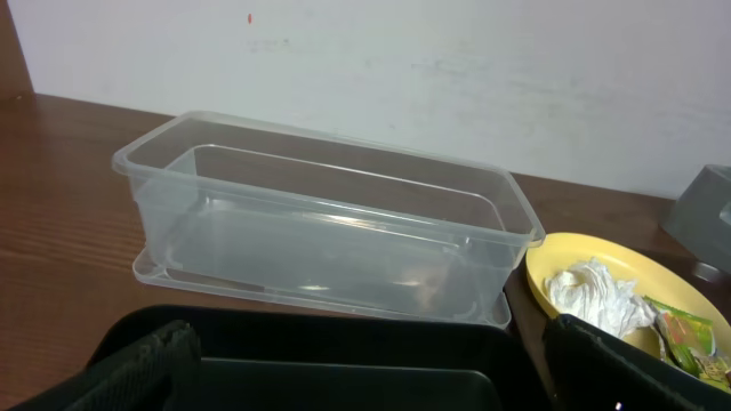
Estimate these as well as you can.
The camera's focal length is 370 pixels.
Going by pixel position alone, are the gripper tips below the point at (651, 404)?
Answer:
No.
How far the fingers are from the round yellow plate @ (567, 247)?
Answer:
Estimated at 40.4cm.
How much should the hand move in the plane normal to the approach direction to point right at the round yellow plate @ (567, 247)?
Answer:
Shift 23.0cm right and 15.8cm down.
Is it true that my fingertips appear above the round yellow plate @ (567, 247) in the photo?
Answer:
No.
